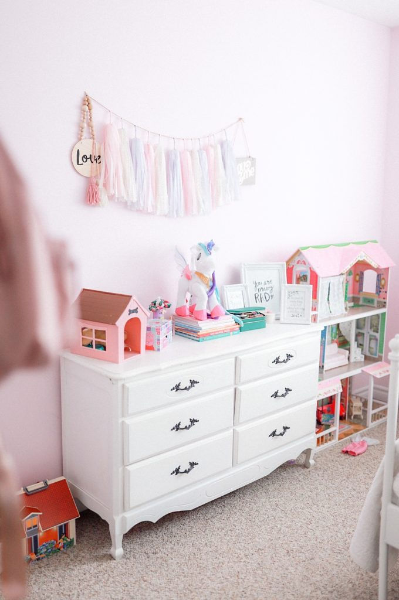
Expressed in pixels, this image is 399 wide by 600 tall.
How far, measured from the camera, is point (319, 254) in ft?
10.1

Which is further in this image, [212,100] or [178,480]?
[212,100]

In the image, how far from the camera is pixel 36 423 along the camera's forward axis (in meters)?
2.28

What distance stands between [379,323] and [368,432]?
2.22 feet

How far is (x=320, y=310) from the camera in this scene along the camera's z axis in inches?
121

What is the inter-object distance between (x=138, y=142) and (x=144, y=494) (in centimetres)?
145

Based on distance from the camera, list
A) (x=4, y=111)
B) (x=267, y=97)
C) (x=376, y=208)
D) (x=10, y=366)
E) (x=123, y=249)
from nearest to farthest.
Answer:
(x=10, y=366), (x=4, y=111), (x=123, y=249), (x=267, y=97), (x=376, y=208)

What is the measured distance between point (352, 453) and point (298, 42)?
2.28 meters

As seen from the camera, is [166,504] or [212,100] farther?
[212,100]

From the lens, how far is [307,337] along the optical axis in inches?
107

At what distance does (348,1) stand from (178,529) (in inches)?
115

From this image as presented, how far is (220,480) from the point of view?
2.41 metres

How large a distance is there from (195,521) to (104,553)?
1.38 feet

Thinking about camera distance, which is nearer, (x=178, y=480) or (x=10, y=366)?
(x=10, y=366)

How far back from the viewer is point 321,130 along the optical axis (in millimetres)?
3312

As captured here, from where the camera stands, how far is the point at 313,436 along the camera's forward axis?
9.38ft

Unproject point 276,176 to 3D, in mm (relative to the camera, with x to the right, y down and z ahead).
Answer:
(431, -693, 3094)

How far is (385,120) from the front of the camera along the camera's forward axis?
12.3 ft

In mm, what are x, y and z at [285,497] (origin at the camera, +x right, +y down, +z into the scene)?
(399, 918, 2570)

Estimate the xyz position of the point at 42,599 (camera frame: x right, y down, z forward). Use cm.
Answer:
(-53, 102, 188)

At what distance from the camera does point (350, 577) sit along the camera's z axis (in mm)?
2029

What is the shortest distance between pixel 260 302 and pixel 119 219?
0.93 meters

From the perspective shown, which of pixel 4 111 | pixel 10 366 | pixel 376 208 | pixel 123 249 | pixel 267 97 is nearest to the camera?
pixel 10 366
